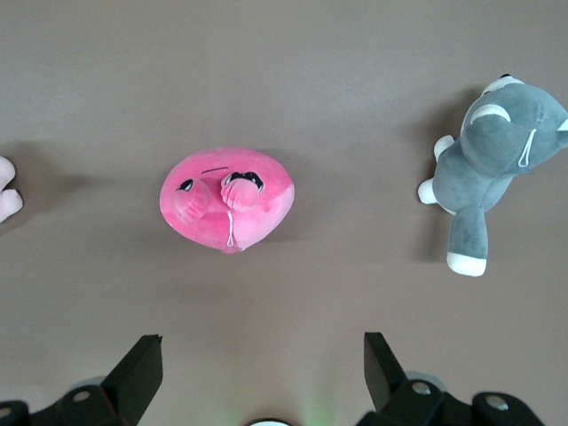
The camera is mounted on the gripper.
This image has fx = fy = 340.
Between the spot at pixel (x=482, y=89) and the spot at pixel (x=72, y=346), the greater distance from the camera belongs to the spot at pixel (x=72, y=346).
In camera coordinates, the spot at pixel (x=328, y=240) has a depth of 59.3 centimetres.
The estimated depth of the spot at pixel (x=203, y=59) from the camera is 52.4 centimetres.
In this image, the depth of the spot at pixel (x=59, y=344) is roughly 64.7 centimetres.
